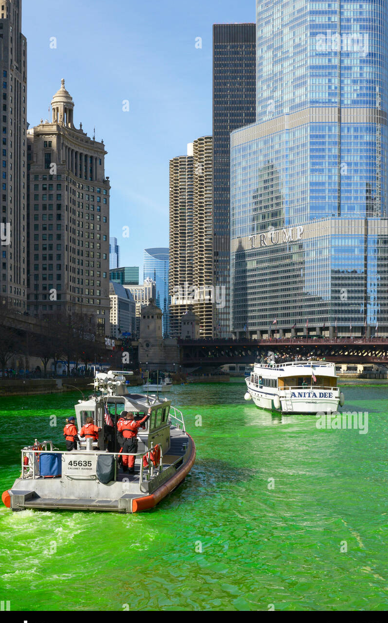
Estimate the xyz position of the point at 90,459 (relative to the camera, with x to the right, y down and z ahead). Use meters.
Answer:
(-3.71, 5.33, 22.91)

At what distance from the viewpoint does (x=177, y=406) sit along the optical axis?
78.1 m

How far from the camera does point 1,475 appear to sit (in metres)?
31.8

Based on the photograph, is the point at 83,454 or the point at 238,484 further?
the point at 238,484

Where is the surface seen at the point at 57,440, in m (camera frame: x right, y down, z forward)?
(-9.35, 8.89, 43.99)

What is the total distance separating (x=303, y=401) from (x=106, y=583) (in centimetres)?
4888

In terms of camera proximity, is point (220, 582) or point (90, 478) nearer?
point (220, 582)

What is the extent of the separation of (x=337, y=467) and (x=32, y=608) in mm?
22894

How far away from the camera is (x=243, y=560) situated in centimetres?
1943

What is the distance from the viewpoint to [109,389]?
28.2 metres

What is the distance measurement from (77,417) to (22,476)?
3512 mm

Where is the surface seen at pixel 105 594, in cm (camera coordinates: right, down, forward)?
(-230, 739, 1668)

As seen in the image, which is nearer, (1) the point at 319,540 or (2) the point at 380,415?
(1) the point at 319,540

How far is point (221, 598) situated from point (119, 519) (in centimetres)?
713

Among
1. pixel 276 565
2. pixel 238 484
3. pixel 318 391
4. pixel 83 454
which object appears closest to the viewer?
pixel 276 565

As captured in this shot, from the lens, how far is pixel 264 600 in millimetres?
16456

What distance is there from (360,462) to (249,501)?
12.6m

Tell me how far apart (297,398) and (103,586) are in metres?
48.9

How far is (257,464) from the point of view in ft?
118

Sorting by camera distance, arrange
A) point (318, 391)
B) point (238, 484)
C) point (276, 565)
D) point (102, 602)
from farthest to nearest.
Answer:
point (318, 391)
point (238, 484)
point (276, 565)
point (102, 602)

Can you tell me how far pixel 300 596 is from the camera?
1671 cm

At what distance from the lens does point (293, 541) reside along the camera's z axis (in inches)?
836

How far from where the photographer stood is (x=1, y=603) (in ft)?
53.0
